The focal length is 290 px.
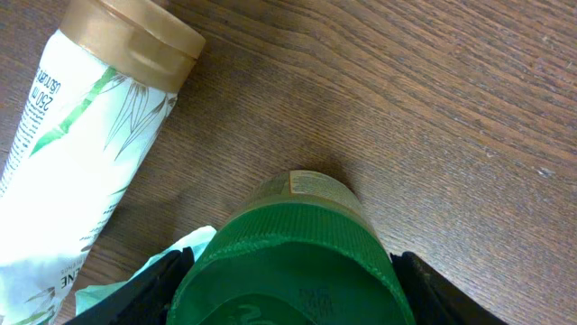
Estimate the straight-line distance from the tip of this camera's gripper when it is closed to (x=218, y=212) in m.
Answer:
0.075

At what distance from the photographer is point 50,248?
132 mm

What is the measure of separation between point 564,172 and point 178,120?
193mm

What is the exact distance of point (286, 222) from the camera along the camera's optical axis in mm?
77

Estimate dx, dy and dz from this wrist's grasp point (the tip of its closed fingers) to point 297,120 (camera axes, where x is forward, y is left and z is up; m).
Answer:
(0.053, -0.006, 0.055)

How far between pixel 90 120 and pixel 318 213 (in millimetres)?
92

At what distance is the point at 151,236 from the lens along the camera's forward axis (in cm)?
16.5

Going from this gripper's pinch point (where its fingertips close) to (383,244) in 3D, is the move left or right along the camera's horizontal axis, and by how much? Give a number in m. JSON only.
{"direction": "right", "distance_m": 0.052}

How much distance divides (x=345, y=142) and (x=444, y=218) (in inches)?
2.51

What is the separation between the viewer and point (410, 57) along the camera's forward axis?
0.454 feet

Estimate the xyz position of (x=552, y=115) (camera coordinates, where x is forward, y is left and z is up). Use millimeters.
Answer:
(136, -125, 22)

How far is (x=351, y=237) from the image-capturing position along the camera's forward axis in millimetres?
80

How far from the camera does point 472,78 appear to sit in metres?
0.137

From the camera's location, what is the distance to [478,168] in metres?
0.143

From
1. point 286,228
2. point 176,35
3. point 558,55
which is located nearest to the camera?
point 286,228

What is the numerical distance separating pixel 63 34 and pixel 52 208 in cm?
6.9

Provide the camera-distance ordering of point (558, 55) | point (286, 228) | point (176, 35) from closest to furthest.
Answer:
1. point (286, 228)
2. point (176, 35)
3. point (558, 55)

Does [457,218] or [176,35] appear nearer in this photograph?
[176,35]

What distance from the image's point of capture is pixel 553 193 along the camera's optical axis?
141 mm

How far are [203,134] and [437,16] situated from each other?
0.417 feet

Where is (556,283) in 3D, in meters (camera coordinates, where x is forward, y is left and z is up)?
(0.148, -0.138, -0.062)

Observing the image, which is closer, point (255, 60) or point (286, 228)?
point (286, 228)

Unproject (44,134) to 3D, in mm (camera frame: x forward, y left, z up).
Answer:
(106, 88, 10)

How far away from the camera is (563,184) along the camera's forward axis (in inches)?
5.52

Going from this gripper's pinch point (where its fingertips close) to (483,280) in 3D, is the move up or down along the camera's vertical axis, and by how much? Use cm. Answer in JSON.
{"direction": "down", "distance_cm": 2.7}

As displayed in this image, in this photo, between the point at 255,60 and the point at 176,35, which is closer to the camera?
the point at 176,35

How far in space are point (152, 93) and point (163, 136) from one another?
44mm
